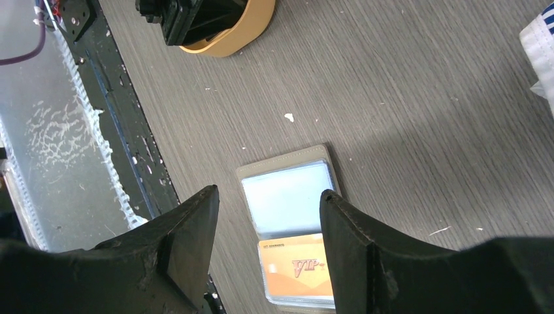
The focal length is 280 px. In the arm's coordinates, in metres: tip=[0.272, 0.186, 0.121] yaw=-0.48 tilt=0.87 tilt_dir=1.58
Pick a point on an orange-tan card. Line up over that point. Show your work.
Orange-tan card: pixel (291, 255)
Where the gripper would land: (328, 168)
Gap right in the image ≈ -0.033 m
Gap up in the image ≈ -0.085 m
Image right, in the arm's axes = (cos(yaw), sin(yaw)) = (cos(-0.48), sin(-0.48)) = (0.887, -0.462)
Image up, in the arm's axes = (-sin(yaw), cos(yaw)) = (0.462, 0.887)
Move = gap right * image right + gap up * image up = -0.033 * (0.887, -0.462) + (-0.085) * (0.462, 0.887) = (-0.069, -0.060) m
New position = tip + move = (0.272, 0.186) + (-0.069, -0.060) = (0.203, 0.126) m
Distance to move = sqrt((-0.069)^2 + (-0.060)^2) = 0.091 m
Lined up already (within 0.02 m)? 0.091 >= 0.02, so no
